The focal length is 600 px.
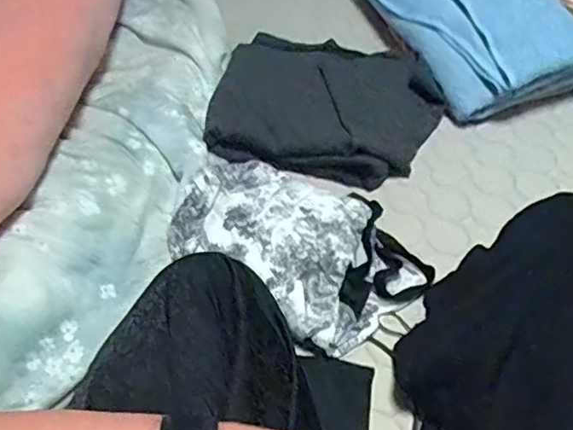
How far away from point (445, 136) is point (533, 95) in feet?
0.407

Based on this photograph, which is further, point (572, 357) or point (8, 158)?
point (8, 158)

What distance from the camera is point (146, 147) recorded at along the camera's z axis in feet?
2.463

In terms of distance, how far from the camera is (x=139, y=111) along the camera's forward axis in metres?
0.792

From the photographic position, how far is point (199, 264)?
0.557 meters

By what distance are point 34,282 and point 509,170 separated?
0.576 metres

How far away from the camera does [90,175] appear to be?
711 millimetres

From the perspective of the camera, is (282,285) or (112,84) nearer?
(282,285)

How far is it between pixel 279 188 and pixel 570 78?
0.408 metres

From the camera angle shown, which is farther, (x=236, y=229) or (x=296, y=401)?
(x=236, y=229)

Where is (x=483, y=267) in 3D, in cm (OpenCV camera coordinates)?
(19.9, 5.3, 62.0)

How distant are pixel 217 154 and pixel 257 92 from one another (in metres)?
0.107

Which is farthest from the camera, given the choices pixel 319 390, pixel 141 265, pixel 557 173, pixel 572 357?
pixel 557 173

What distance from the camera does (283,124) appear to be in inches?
30.09

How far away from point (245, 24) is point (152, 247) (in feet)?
1.798

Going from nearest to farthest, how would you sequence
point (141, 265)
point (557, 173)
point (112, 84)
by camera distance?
point (141, 265)
point (557, 173)
point (112, 84)

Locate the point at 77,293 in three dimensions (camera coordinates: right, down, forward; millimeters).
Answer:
(-229, 85, 643)

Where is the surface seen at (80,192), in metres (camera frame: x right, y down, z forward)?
(-0.243, -0.027, 0.696)

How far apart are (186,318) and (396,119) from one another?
1.355 ft

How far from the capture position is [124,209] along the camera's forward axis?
703 mm

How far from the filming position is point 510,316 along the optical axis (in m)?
0.543

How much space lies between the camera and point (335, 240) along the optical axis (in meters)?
0.670

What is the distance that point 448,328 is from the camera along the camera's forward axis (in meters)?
0.571
